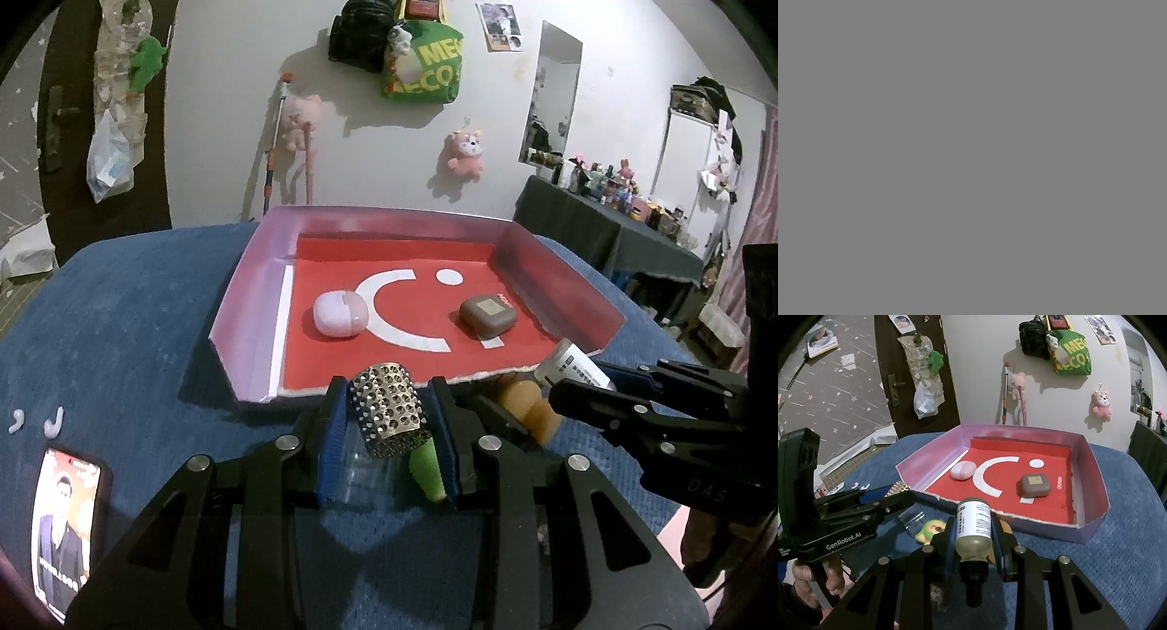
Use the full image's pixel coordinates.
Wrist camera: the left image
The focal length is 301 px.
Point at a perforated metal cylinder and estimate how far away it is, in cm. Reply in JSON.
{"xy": [389, 409], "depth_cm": 10.0}
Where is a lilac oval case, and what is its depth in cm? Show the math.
Position in the image: (338, 313)
Edge pixels: (312, 315), (367, 315)
Size in pixels = 367 - 312 = 55 px
True size ≈ 4.6 cm
Distance from the camera = focal length · true size / size in pixels = 301 · 4.6 / 55 = 25.2 cm
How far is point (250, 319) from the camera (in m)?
0.232
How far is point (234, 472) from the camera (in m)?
0.067
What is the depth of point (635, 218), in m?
1.208
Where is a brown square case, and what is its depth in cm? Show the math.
Position in the image: (486, 315)
Edge pixels: (470, 298), (504, 332)
Size in pixels = √((504 - 470)² + (332 - 298)²) = 48 px
True size ≈ 4.6 cm
Distance from the camera = focal length · true size / size in pixels = 301 · 4.6 / 48 = 28.8 cm
